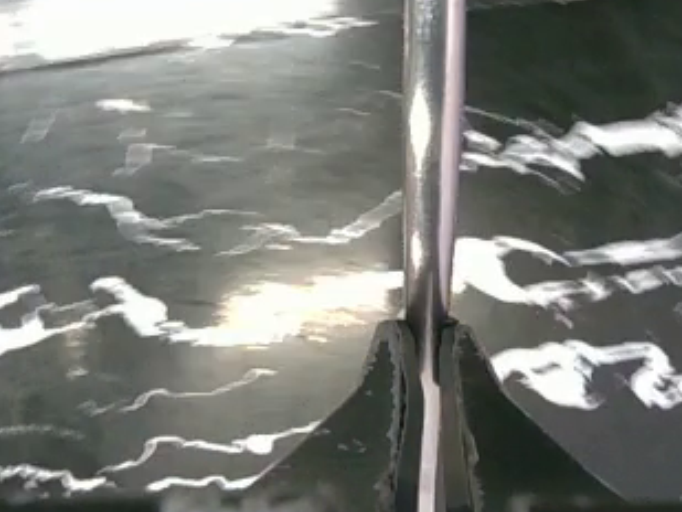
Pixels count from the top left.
Pixel (285, 204) vs pixel (276, 508): is the first one nearer the camera? Format: JSON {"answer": false}
How far into the scene is pixel (166, 321), counting from the camera in mm? Format: JSON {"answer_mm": 267}
Find out if pixel (20, 382) is farther than 200 millimetres from the camera
Format: JSON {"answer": true}
the camera and pixel (151, 312) less than 100 millimetres apart? Format: JSON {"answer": false}
What's the z-distance of pixel (47, 144) from the camera in mm? Format: JSON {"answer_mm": 247}
Camera distance of pixel (672, 349) in mm? Format: JSON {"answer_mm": 260}
